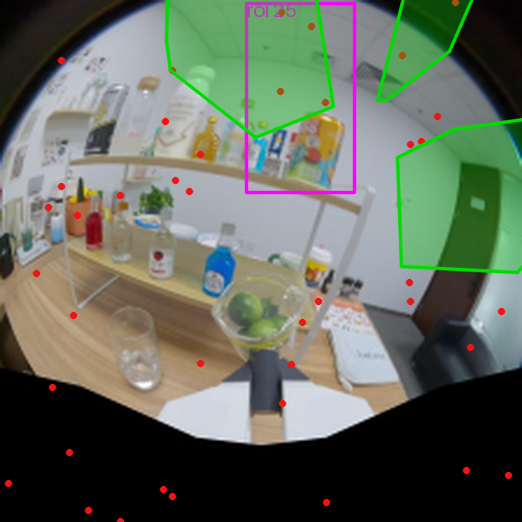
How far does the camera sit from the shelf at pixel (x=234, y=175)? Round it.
approximately 20 cm
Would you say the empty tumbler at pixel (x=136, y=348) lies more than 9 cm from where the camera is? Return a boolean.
true
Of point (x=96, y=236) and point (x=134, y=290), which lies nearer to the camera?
point (x=96, y=236)
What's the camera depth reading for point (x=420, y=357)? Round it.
approximately 128 cm
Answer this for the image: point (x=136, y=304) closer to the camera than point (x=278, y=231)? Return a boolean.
true
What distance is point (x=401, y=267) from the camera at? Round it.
approximately 208 cm
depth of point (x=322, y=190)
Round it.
approximately 21 cm
